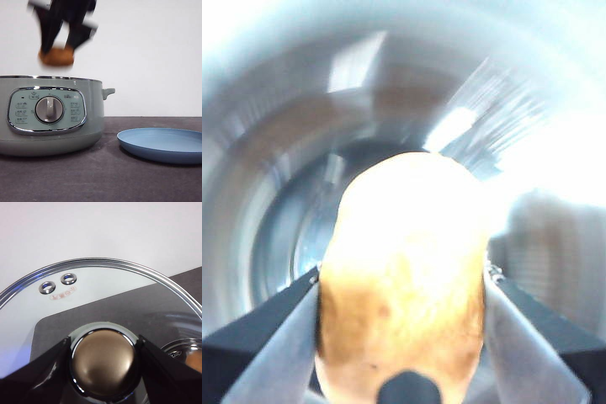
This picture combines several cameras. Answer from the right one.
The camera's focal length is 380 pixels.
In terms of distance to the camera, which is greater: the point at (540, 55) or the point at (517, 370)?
the point at (540, 55)

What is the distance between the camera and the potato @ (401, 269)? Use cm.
10.4 centimetres

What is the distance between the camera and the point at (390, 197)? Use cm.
11.3 centimetres

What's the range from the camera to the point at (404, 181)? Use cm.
11.5 centimetres

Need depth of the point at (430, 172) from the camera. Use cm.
11.7 centimetres

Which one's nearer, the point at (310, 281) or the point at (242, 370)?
the point at (242, 370)

